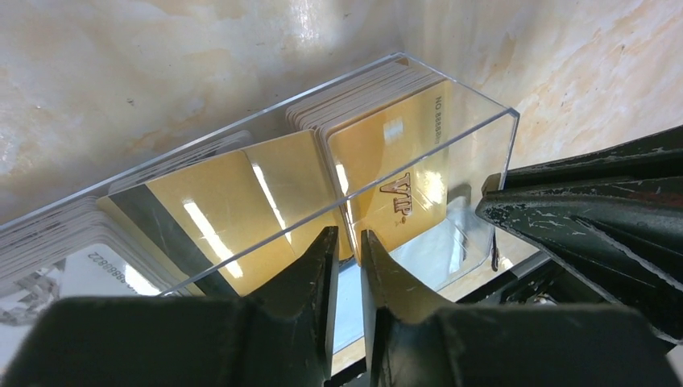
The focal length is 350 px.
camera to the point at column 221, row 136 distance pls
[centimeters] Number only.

13.5

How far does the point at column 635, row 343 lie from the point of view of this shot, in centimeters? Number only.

3.1

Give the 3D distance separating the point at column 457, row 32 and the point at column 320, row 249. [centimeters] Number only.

11.9

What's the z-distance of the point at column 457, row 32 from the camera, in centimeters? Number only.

16.1

